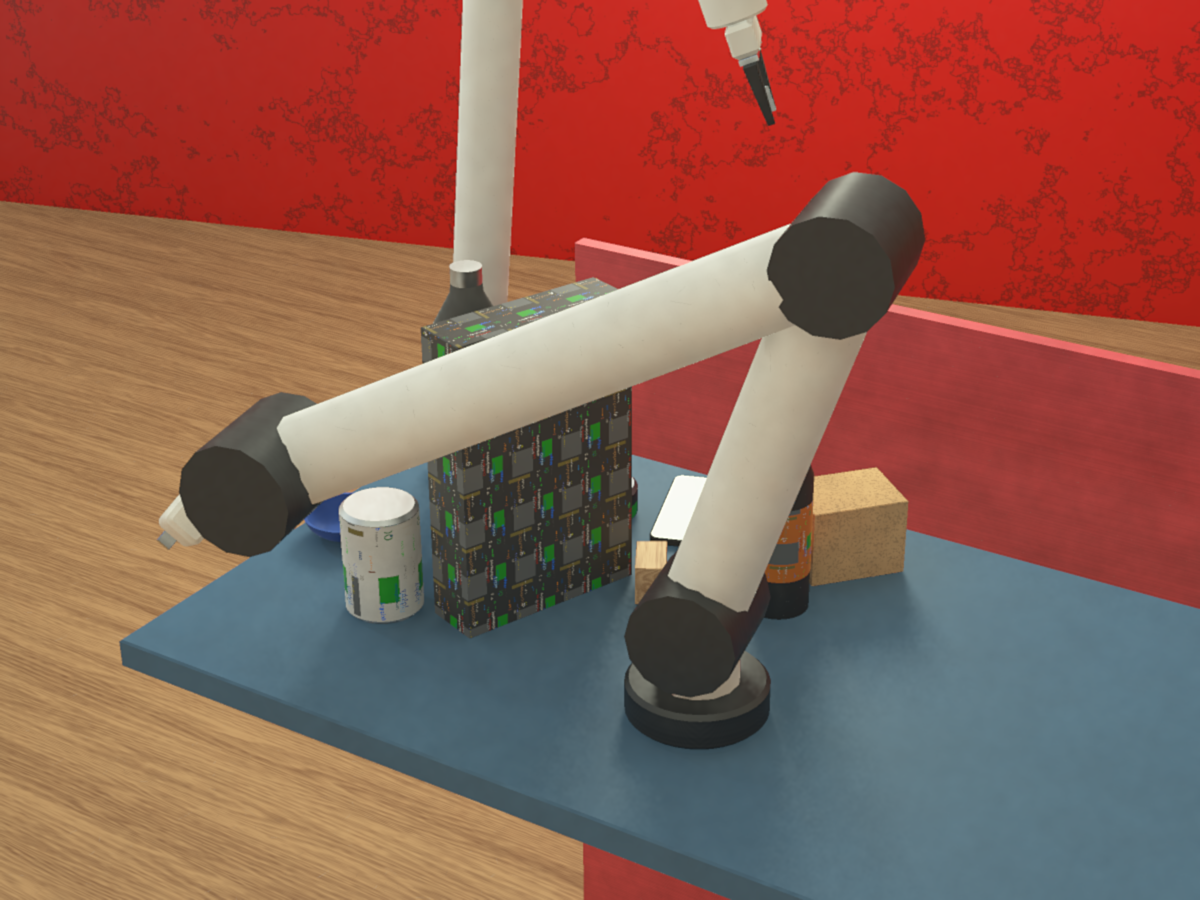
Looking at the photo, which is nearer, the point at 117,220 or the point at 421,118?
the point at 421,118

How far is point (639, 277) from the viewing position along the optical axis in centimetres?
238.5

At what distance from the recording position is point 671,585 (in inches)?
65.63

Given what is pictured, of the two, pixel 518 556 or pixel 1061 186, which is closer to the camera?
pixel 518 556

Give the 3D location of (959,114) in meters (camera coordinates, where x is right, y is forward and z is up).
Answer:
(0.851, 4.763, 0.794)

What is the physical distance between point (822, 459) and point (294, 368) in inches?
98.14

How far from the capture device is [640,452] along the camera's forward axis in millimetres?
2488

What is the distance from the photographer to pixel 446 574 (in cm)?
186.0

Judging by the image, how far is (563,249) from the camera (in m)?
5.225

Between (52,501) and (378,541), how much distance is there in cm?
239.4

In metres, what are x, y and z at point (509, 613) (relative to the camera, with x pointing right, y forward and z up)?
(-0.085, 1.879, -0.153)

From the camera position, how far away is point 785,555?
1.856 m

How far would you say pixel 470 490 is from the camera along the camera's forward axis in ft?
5.890

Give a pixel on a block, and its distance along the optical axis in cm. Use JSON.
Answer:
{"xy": [648, 565], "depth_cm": 190.0}

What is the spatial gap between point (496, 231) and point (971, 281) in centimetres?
307.0

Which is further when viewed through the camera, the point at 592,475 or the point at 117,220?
the point at 117,220

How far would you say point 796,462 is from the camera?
158.6cm

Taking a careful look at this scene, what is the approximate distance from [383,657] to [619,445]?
295 mm

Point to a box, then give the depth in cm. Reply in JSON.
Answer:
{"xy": [529, 491], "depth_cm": 184.0}
